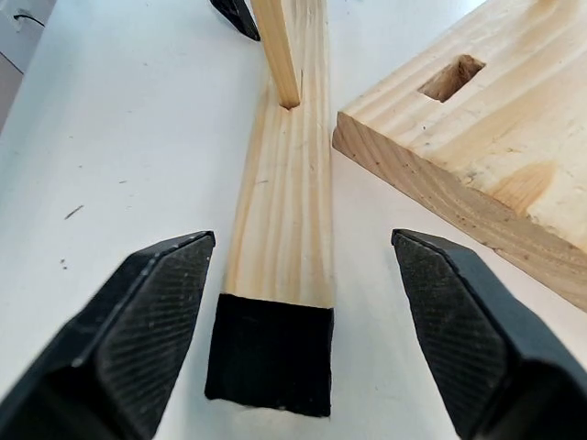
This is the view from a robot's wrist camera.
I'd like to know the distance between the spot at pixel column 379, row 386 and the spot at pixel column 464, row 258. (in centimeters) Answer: About 5.3 cm apart.
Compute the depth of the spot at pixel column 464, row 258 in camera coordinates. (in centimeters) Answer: Estimated at 6.8 cm.
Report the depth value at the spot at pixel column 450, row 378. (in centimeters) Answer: I'd say 6.5 cm.
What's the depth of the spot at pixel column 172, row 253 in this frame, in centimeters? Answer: It's roughly 7.4 cm from the lens.
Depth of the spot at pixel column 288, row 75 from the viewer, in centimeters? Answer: Roughly 13.0 cm from the viewpoint.
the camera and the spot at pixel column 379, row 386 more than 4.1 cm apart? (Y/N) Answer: Y
